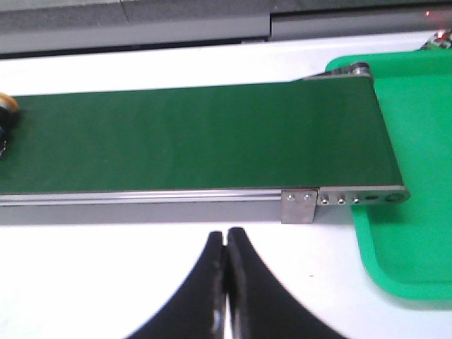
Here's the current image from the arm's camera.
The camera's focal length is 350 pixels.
Query: 10 cm forward along the gripper axis — would that still leave it short of the green tray @ x=404, y=238? Return a boolean.
Result: true
Query: Could you work out how far sideways the hand needs to shift to line up with the green tray @ x=404, y=238?
Result: right by 17.8 cm
